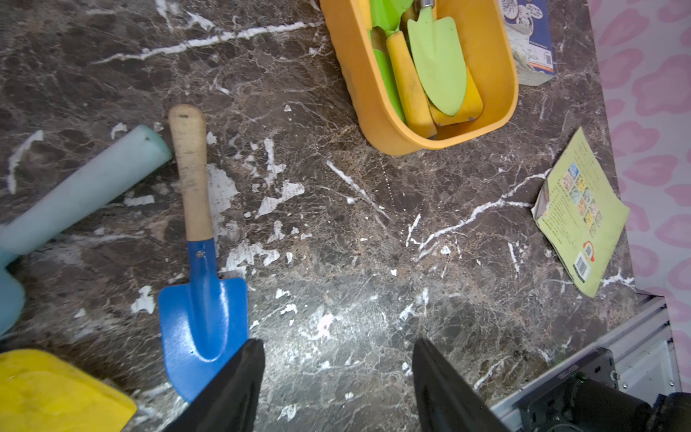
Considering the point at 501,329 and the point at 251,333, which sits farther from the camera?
the point at 501,329

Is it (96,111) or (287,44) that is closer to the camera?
(96,111)

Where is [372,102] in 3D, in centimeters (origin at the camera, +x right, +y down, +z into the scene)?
(2.9, -8.7, 20.0)

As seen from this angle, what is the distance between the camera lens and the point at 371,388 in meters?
0.235

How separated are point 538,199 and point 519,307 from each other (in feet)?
0.464

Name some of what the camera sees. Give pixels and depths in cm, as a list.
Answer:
- counter [336, 224]: 23.4 cm
- pale-blue plastic handle [86, 191]: 15.1 cm
- blue shovel [198, 262]: 17.9 cm

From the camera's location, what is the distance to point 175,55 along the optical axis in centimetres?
19.6

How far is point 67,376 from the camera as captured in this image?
0.157 meters

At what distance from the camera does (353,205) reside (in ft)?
0.792

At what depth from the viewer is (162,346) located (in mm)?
180

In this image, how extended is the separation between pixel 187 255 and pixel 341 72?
0.697 feet

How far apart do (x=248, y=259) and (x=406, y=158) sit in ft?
0.620

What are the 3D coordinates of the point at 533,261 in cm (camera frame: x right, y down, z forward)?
(26.9, 5.9, 33.1)

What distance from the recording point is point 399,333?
250 millimetres

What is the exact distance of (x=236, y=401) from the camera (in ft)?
0.218

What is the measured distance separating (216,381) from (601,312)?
55.6 cm

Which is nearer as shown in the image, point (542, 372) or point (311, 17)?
point (311, 17)

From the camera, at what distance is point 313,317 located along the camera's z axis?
22.0cm
